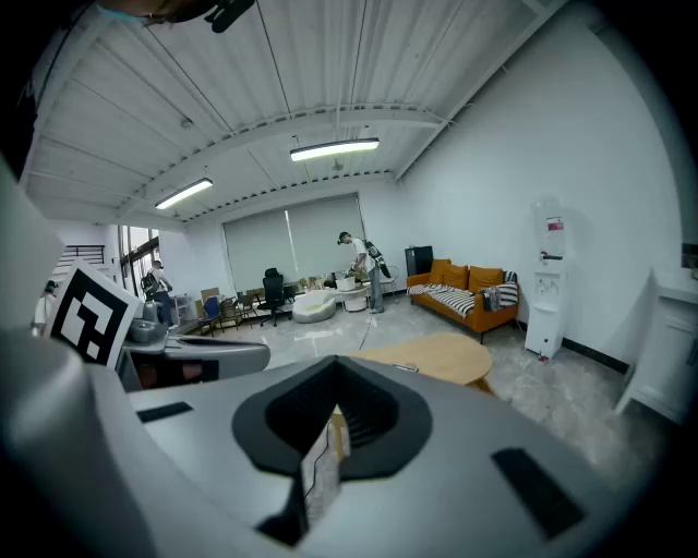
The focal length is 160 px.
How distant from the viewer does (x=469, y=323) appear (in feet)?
4.681

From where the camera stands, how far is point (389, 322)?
2.422 metres

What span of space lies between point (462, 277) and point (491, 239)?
0.639m

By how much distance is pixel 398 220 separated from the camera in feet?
11.617

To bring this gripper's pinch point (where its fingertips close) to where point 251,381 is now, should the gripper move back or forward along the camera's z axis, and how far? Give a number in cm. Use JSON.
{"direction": "back", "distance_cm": 3.6}

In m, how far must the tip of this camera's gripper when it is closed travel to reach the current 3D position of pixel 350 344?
2.069

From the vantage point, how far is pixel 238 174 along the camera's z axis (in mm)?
2295

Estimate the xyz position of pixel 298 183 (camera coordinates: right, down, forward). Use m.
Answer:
(-0.913, -2.123, 3.250)

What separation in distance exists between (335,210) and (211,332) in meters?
3.989

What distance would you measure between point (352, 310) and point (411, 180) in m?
2.929

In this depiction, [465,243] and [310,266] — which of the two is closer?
[465,243]

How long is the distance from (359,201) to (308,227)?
1.328 meters

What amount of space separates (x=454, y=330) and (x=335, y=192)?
11.562 feet

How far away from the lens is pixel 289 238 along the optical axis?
144.92 inches

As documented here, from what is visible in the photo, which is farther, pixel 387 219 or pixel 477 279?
pixel 387 219

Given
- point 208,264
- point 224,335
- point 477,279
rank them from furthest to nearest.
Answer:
point 208,264 > point 224,335 > point 477,279

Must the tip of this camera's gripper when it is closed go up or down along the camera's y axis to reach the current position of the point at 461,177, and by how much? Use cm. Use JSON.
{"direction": "up", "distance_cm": 147.4}

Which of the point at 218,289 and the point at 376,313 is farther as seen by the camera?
the point at 218,289

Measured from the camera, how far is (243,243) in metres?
3.616

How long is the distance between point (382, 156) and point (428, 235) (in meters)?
1.768

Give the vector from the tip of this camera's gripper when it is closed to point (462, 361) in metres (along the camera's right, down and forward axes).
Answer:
(0.655, 0.372, 0.599)

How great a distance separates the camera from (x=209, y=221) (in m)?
3.363

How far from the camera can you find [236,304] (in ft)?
11.394

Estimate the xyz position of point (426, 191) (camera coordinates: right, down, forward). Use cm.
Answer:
(158.2, -163.8, 260.2)

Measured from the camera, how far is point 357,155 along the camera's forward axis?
2.543m

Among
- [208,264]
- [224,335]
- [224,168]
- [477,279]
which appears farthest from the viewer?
[208,264]

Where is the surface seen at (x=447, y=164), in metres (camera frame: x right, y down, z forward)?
(1.595, -1.738, 1.900)
